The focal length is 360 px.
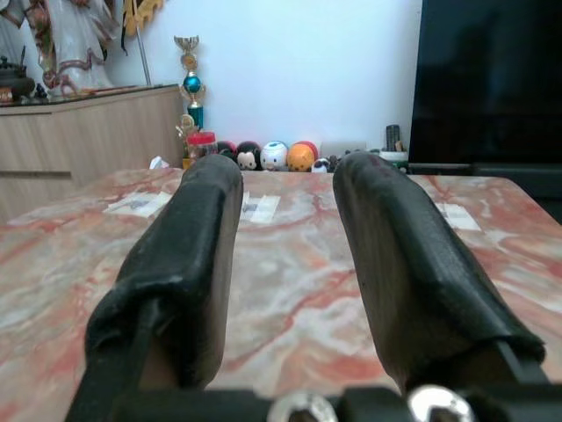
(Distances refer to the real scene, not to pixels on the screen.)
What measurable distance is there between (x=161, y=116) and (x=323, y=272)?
104.7cm

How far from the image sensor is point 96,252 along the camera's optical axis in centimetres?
50.0

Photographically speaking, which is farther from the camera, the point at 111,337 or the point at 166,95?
the point at 166,95

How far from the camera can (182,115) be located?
1.38m

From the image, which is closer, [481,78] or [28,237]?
[28,237]

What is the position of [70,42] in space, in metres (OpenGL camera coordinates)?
(-0.729, 0.555, -1.243)

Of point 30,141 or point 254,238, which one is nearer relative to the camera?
point 254,238

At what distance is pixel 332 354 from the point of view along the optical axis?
30.4 centimetres

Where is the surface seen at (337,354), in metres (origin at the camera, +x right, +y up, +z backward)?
(0.051, -0.133, -0.303)

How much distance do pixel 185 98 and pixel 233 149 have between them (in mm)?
283

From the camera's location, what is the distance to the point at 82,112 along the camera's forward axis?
954mm

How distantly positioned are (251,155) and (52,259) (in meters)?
0.89

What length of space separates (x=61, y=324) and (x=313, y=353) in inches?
10.23

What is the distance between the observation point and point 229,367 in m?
0.30

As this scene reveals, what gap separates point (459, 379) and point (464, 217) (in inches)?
21.03

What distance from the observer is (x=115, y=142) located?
3.496 ft

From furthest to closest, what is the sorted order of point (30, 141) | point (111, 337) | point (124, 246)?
point (30, 141) → point (124, 246) → point (111, 337)

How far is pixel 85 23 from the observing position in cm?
126.5

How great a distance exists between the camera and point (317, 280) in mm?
406

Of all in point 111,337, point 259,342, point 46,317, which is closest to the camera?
point 111,337

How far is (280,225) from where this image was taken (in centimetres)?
55.1

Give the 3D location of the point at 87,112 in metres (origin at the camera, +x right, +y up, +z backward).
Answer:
(-0.522, 0.243, -0.966)

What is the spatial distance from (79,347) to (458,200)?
588 millimetres
